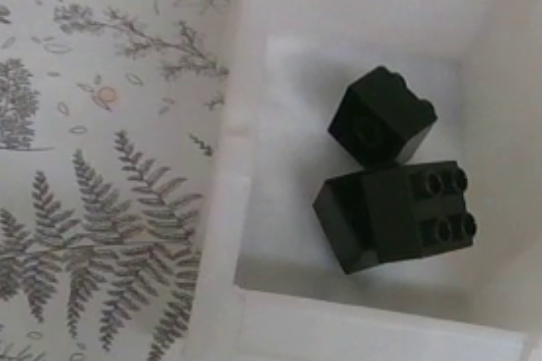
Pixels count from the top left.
Would the black lego cube near (383,122) have to shift to the right or to the left to be centred horizontally in the shot? Answer: left
Considering only width, is the black lego cube near (383,122) too wide to pass between fingers opened to 20 mm? Answer: yes
